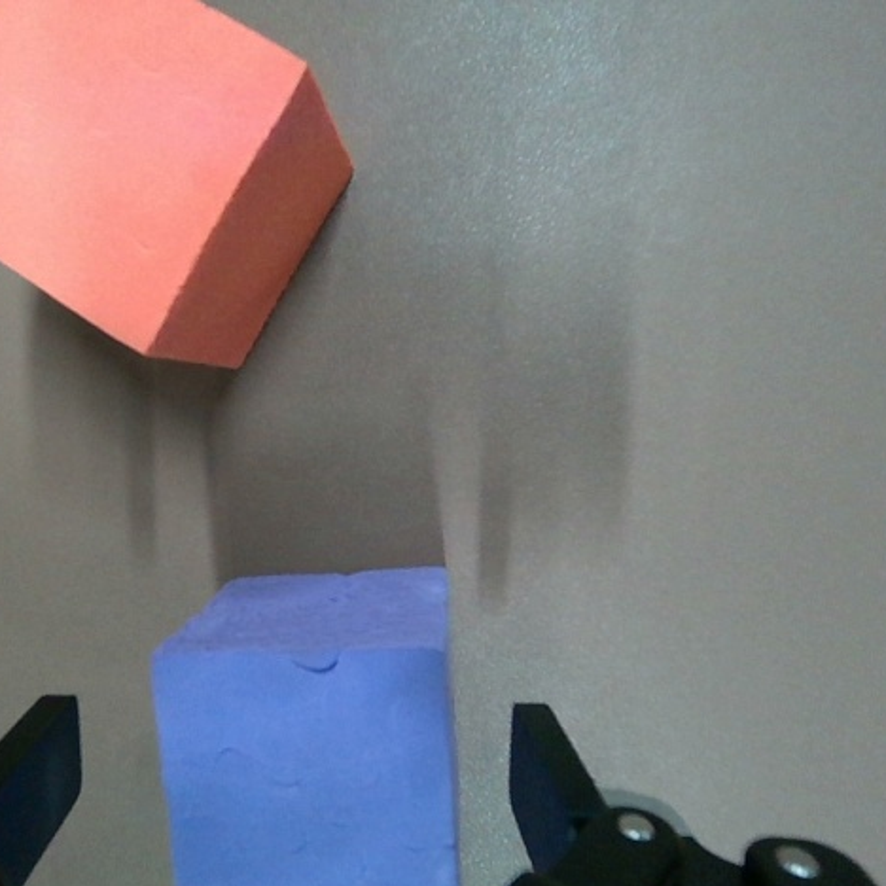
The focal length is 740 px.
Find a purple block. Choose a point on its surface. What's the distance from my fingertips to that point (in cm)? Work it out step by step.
Where the fingertips would meet: at (296, 739), depth ≈ 16.4 cm
Purple block: at (303, 739), depth ≈ 14.4 cm
Forward = object depth - fingertip depth = 14.4 - 16.4 = -2.0 cm
Right of the fingertips ≈ 0.3 cm
Down from the fingertips ≈ -0.8 cm
Straight-line distance = √(forward² + right² + down²) = √((-2.0)² + 0.3² + (-0.8)²) = 2.2 cm
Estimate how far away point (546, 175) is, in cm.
18.0
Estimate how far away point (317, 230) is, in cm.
18.8
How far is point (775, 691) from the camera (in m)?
0.186
